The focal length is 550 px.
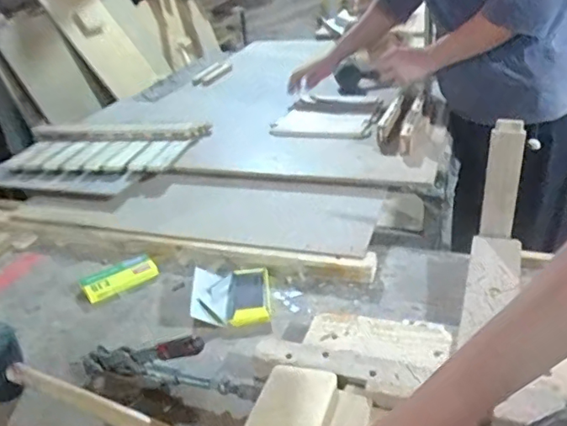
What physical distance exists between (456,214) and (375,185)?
269 mm

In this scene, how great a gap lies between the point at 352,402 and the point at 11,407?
0.44 metres

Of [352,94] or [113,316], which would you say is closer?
[113,316]

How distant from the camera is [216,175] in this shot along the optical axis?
117.8 cm

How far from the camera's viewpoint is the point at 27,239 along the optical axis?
3.634 feet

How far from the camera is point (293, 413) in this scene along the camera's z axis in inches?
24.36

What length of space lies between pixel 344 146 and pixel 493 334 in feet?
2.88

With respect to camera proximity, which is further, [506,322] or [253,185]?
[253,185]

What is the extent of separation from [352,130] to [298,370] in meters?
0.73

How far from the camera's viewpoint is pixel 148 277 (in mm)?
954

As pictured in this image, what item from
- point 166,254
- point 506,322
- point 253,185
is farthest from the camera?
point 253,185

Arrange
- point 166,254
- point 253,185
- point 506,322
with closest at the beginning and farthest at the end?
point 506,322 < point 166,254 < point 253,185

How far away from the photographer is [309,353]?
2.306 ft

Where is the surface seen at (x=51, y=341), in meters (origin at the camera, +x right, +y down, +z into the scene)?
(-0.354, 0.196, 0.842)

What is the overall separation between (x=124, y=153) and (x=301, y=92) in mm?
513

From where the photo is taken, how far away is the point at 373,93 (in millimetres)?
1476

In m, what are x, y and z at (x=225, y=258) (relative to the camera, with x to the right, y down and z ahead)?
(-0.101, 0.079, 0.963)

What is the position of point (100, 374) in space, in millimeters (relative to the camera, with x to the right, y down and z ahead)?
(-245, 216, 739)

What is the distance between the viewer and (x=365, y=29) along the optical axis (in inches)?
57.10

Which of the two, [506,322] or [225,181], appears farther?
[225,181]

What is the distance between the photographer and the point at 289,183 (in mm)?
1111

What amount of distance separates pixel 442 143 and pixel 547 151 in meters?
0.22

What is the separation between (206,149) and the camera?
4.227 ft
